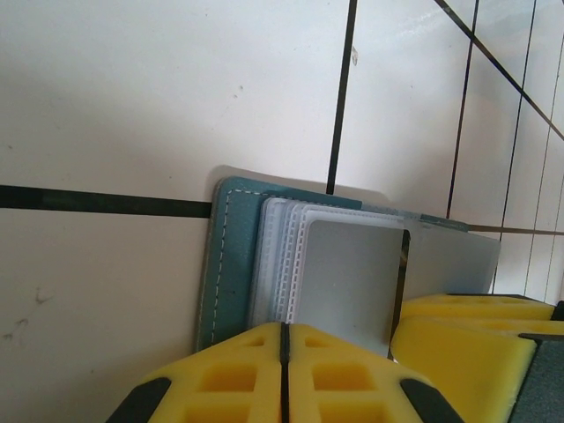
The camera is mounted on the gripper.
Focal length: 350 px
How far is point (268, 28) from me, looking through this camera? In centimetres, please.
9.3 centimetres.
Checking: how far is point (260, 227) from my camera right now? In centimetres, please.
9.1 centimetres.
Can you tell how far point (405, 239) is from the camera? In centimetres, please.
13.0 centimetres.
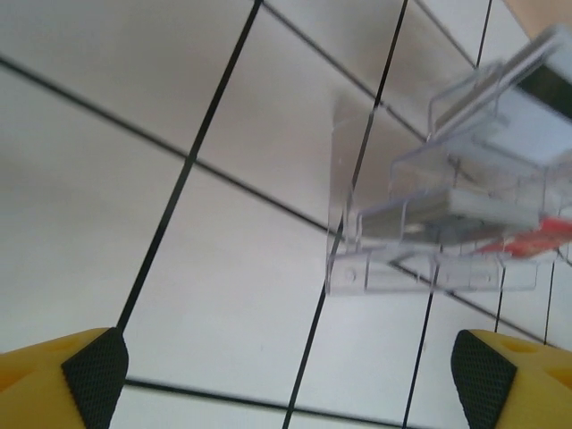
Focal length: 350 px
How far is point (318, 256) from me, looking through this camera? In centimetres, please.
20.5 centimetres.
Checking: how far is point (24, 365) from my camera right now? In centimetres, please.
7.0 centimetres.
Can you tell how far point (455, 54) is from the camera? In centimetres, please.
29.5 centimetres.
